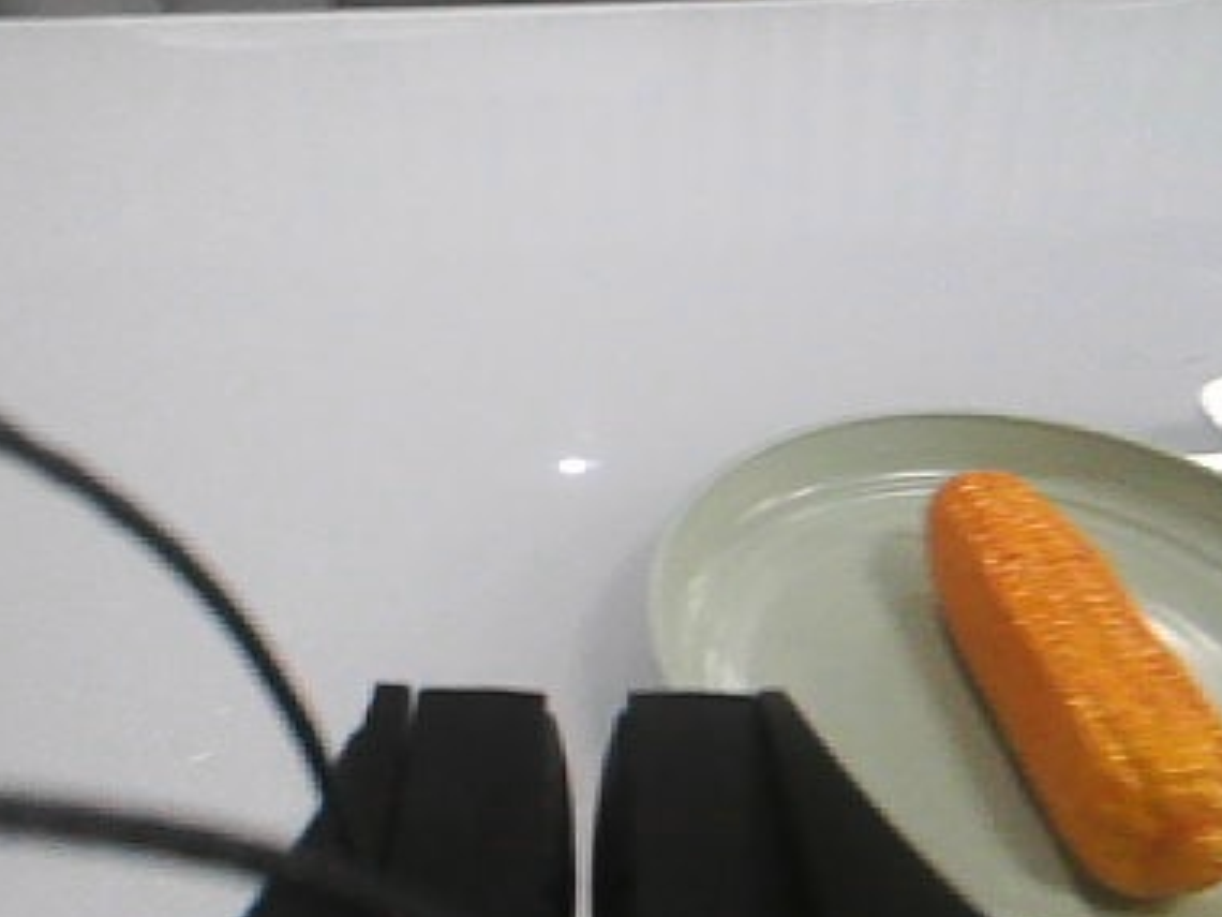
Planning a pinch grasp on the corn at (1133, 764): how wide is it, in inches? around 1.7 in
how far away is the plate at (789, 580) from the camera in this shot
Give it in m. around 0.445 m
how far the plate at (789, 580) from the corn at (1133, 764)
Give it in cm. around 12.1 cm
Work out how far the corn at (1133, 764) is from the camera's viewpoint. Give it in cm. around 34.5 cm
